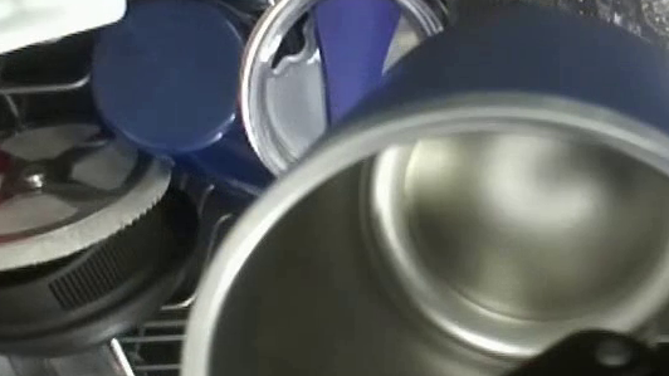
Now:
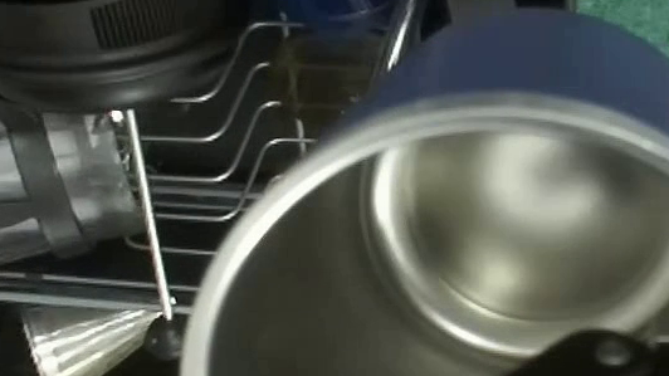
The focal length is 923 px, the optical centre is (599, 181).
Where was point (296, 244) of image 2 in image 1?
on the gripper
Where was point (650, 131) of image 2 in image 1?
moved
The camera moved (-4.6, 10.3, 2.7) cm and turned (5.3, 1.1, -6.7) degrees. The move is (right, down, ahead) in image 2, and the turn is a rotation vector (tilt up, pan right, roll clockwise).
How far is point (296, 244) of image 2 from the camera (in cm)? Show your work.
In image 1: it moves with the camera, so can't triangulate
Estimated depth ≈ 17.2 cm
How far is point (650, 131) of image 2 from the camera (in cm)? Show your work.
In image 1: it moved, so can't triangulate
Estimated depth ≈ 12.9 cm
